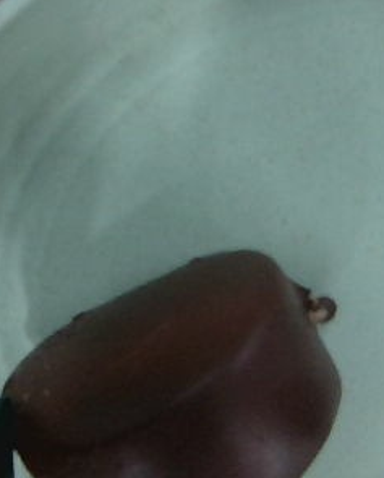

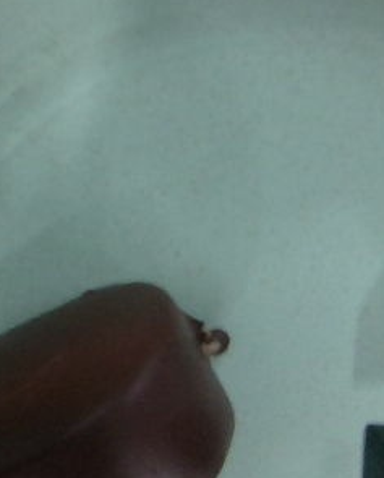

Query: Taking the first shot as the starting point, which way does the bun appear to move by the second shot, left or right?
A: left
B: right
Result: A
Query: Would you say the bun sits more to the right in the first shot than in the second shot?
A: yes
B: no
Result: A
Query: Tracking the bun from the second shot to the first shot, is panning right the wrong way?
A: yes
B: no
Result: B
